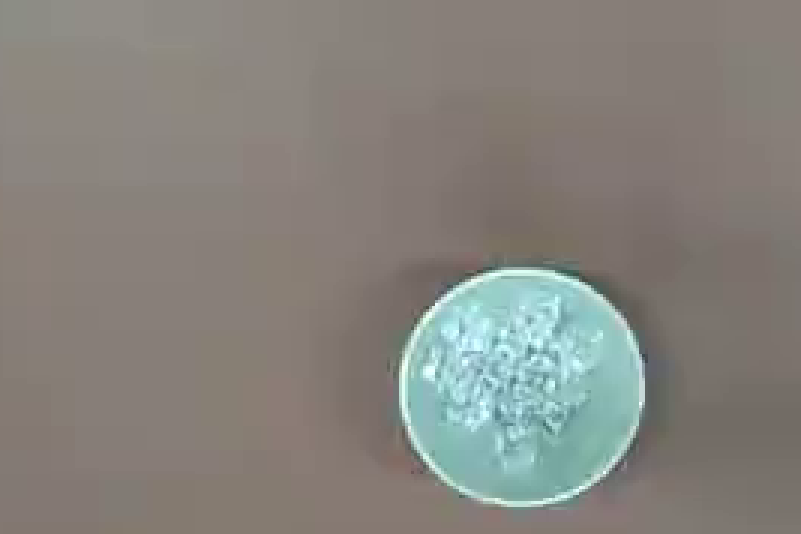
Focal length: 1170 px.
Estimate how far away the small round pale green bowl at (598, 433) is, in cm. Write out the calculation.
Real size ≈ 12.6 cm
Opposite edges: (400, 387), (643, 387)
Size in pixels = 643 - 400 = 243 px
Depth = focal length * real size / size in pixels = 1170 * 12.6 / 243 = 60.7 cm
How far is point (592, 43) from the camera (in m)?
0.598
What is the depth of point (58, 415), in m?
0.631
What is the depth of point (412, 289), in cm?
61.9
